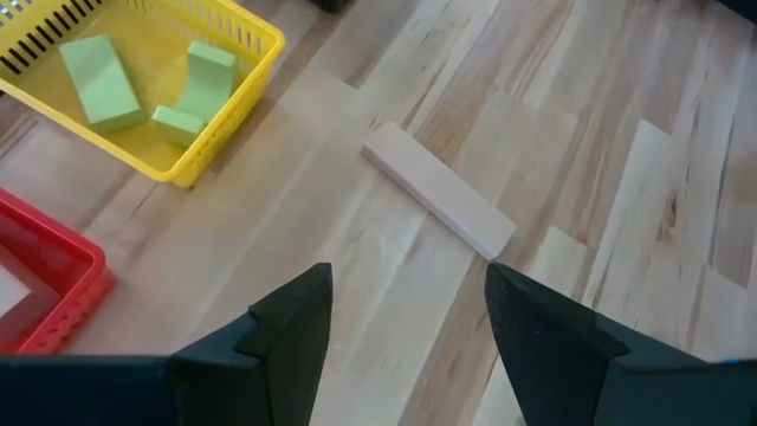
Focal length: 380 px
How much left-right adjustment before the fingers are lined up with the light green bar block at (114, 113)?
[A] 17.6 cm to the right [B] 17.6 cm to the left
B
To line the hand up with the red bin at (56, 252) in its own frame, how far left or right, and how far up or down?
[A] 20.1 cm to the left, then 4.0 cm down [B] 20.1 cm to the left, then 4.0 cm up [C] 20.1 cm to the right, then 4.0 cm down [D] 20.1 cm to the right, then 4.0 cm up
A
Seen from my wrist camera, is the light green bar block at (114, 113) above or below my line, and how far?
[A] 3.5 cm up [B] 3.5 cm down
A
